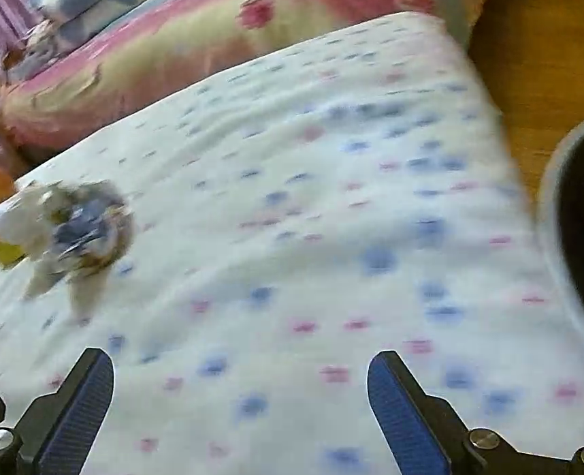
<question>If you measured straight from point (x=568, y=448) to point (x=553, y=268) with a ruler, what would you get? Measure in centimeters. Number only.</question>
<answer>7.1</answer>
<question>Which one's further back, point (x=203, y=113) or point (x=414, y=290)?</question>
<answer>point (x=203, y=113)</answer>
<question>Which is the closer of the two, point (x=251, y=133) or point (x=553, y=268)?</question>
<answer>point (x=553, y=268)</answer>
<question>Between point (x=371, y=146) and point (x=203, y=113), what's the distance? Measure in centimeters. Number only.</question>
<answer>18.2</answer>
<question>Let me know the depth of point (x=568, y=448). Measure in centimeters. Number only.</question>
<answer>9.2</answer>
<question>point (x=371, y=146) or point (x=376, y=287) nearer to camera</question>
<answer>point (x=376, y=287)</answer>
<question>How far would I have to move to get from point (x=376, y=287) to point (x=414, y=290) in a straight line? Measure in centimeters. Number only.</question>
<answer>1.5</answer>
